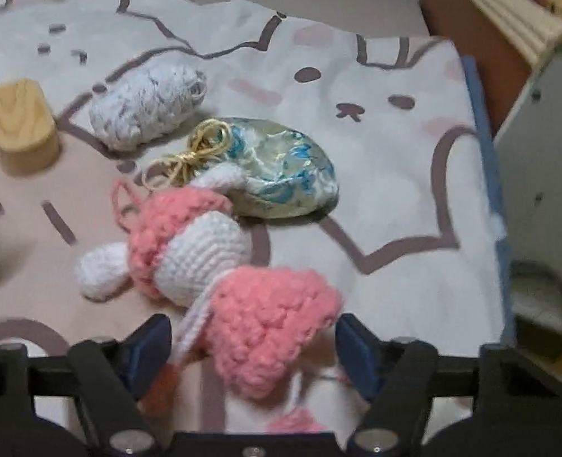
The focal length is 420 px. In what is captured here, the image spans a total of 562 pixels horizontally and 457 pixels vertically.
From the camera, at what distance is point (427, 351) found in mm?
90

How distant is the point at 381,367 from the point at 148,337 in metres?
0.063

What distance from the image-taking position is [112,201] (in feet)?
0.727

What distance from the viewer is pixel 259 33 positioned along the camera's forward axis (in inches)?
15.70

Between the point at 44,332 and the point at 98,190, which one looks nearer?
the point at 44,332

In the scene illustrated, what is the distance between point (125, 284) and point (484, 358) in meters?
0.157

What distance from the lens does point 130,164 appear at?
0.806ft

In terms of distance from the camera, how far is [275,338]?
134 mm

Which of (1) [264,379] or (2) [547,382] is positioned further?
(1) [264,379]

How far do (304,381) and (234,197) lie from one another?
10.0cm

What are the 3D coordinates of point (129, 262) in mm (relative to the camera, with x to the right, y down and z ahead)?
(-63, 15, 167)

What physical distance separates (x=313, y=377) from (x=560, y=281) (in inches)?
13.18

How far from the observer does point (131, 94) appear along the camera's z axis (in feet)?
0.770

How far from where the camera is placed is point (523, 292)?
38.6cm

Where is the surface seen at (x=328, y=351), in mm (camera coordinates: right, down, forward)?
(21, 55, 180)

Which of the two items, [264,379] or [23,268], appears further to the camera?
[23,268]

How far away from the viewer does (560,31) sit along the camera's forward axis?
0.222 metres
